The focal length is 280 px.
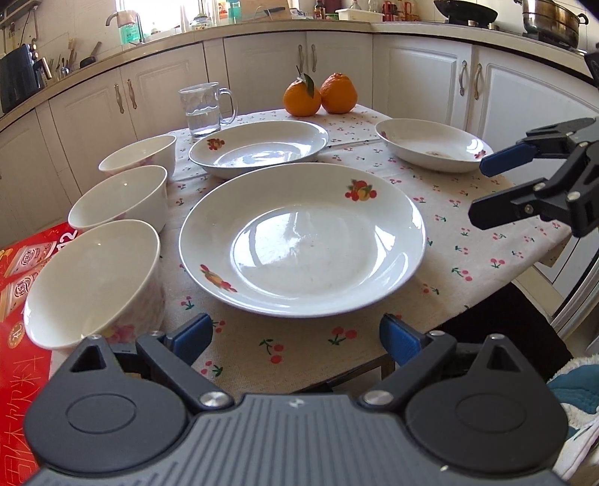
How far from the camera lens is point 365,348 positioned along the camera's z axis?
0.161 meters

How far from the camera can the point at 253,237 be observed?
222 mm

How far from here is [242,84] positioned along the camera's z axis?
3.520 ft

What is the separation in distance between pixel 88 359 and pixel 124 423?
0.040 meters

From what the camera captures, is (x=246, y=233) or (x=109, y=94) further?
(x=109, y=94)

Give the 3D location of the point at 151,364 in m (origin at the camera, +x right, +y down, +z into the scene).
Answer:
(-0.046, 0.036, 0.075)

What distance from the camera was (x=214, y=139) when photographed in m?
0.390

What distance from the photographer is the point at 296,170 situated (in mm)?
255

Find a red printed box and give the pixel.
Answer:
(23, 262)

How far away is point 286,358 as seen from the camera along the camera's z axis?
0.160 meters

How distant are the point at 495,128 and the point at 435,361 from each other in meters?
1.015

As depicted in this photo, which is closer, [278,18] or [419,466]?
[419,466]

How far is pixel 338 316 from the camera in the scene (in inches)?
6.94

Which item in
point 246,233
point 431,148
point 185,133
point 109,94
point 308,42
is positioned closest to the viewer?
point 246,233

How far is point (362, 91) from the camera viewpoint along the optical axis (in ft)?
4.184

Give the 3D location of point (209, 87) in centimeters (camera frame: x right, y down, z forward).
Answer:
(-16.1, -30.2, 43.2)

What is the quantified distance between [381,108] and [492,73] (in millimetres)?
724

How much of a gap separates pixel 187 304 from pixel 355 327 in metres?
0.121
